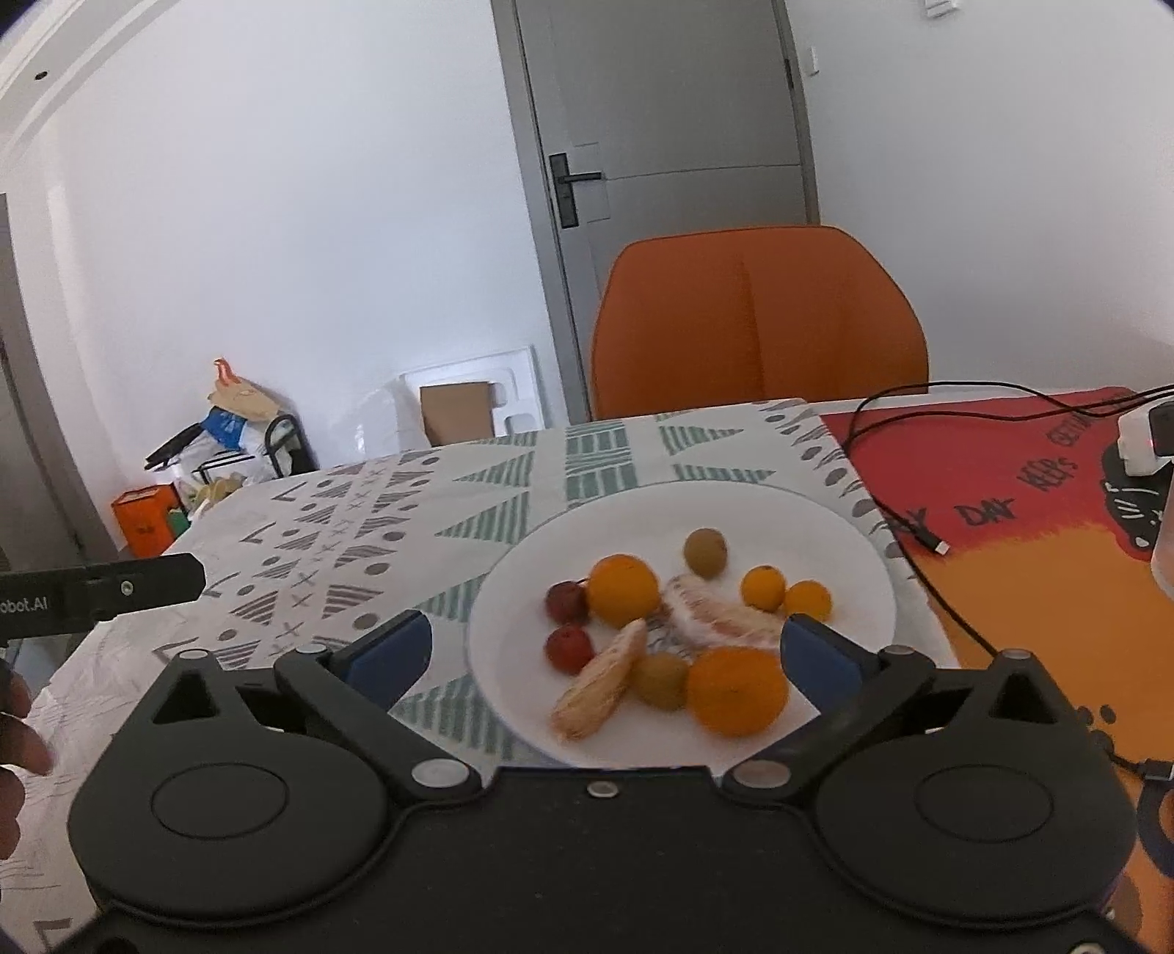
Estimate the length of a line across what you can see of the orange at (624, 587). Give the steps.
Physical span ≈ 3.6 cm
Edge pixels: (588, 604), (653, 574)
Apparent span = √((653 - 588)² + (604 - 574)²) = 72 px
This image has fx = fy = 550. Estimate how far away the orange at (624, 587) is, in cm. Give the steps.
Depth = focal length × physical span / apparent span = 550 × 3.6 / 72 = 27.5 cm
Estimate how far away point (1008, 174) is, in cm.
58.5
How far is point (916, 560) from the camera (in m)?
0.293
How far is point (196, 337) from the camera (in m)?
1.614
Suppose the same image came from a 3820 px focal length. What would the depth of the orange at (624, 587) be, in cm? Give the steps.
Depth = focal length × physical span / apparent span = 3820 × 3.6 / 72 = 191.0 cm
